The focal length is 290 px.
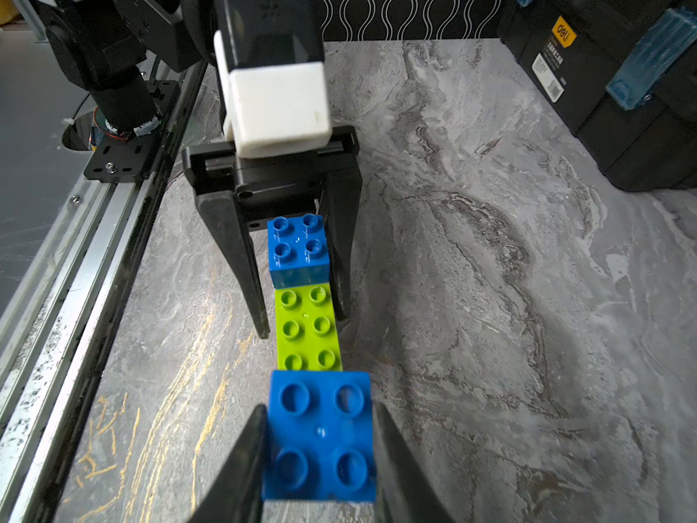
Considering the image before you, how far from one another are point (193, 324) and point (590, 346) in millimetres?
353

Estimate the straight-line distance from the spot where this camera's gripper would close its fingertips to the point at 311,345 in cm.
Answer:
5.2

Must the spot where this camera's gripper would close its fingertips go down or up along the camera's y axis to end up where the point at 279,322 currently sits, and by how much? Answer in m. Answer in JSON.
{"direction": "up", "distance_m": 0.019}

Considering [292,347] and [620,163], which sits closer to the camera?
[292,347]

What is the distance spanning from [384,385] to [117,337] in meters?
0.235

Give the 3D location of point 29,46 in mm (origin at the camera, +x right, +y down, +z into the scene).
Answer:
(-584, -368, 473)

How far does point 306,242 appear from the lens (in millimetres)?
156

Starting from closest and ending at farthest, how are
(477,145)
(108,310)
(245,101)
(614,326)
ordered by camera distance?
1. (245,101)
2. (108,310)
3. (614,326)
4. (477,145)

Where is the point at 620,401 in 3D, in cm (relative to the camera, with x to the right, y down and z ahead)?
(21.7, 10.5, 25.9)

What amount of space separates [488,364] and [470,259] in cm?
9.8

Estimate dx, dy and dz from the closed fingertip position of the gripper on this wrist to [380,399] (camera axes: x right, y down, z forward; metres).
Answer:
(0.033, 0.053, 0.143)

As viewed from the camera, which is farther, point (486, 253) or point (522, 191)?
point (522, 191)

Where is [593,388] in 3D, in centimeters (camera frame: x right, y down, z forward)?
(19.9, 9.7, 26.2)

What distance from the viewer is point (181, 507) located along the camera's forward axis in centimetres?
19.1

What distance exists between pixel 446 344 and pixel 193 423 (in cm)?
21.5

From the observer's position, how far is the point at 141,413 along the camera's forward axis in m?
0.215

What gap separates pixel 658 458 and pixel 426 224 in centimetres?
24.2

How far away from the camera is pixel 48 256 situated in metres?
0.270

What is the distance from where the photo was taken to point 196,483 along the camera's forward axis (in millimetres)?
198

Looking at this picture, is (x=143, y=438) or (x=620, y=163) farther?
(x=620, y=163)

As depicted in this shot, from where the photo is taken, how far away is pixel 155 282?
0.270 m

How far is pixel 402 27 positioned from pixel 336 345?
0.660 m

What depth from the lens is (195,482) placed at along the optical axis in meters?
0.198

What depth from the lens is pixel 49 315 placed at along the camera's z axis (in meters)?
0.245

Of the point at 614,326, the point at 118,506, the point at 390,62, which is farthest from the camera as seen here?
the point at 390,62

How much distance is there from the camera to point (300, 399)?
92mm

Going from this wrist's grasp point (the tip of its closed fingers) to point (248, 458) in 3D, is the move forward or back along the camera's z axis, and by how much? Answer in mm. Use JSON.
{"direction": "back", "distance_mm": 25}
